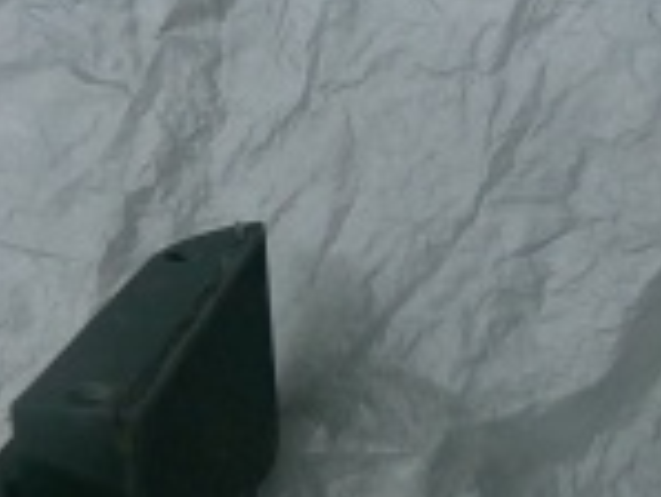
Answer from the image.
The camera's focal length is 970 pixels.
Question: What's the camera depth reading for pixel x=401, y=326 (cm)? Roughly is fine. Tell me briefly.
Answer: Roughly 12 centimetres from the viewpoint.

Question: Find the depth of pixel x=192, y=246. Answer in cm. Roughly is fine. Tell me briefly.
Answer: Close to 9 centimetres.

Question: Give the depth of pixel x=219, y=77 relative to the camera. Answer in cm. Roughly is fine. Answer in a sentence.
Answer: That's 13 centimetres.

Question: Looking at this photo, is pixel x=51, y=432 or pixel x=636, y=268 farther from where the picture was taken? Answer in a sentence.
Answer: The more distant is pixel x=636, y=268.

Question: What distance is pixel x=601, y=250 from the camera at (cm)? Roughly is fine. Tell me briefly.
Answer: 12 centimetres.

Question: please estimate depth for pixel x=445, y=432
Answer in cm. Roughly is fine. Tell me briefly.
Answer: 11 centimetres.

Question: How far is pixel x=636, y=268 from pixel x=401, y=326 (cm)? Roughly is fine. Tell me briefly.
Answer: Best guess: 3 centimetres.

